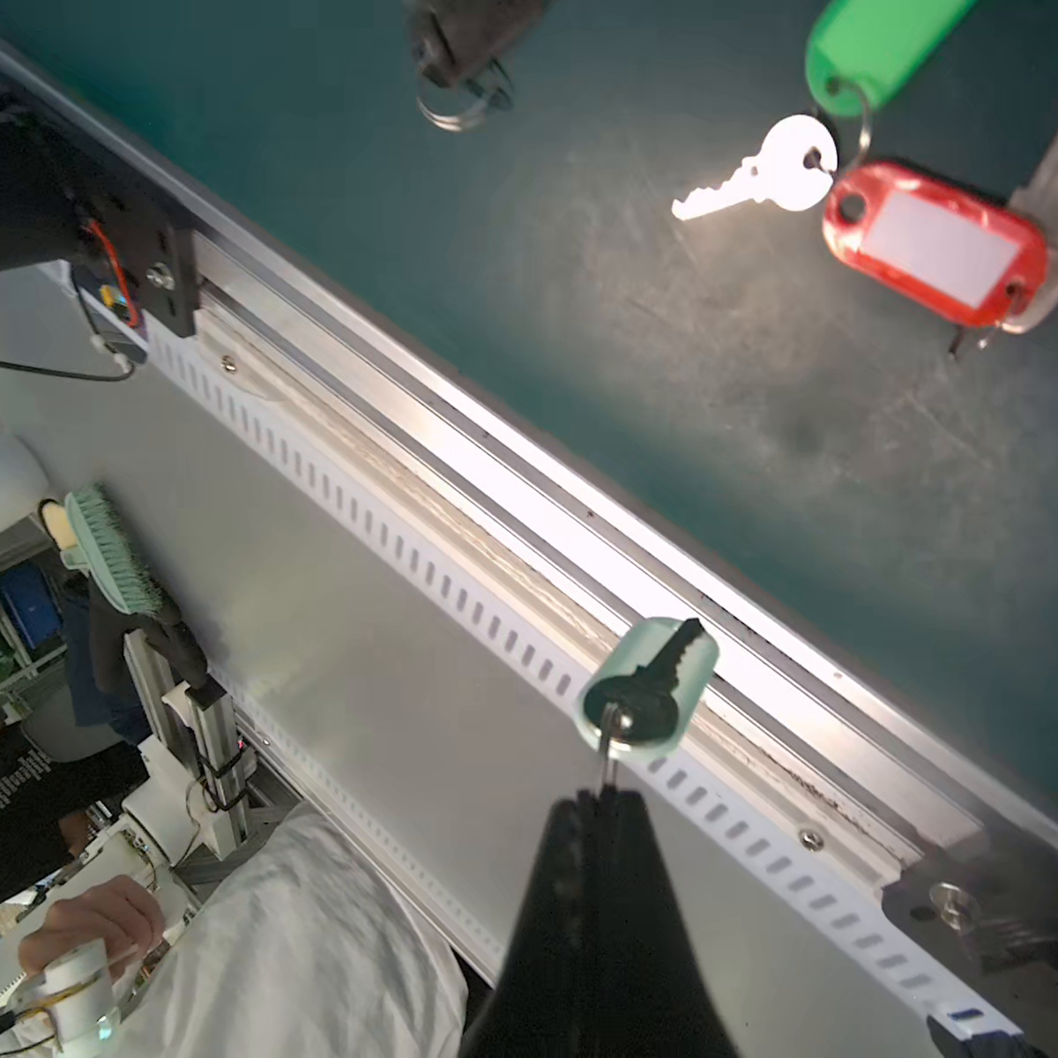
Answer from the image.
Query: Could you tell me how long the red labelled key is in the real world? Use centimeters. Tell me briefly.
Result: About 5.0 centimeters, I think.
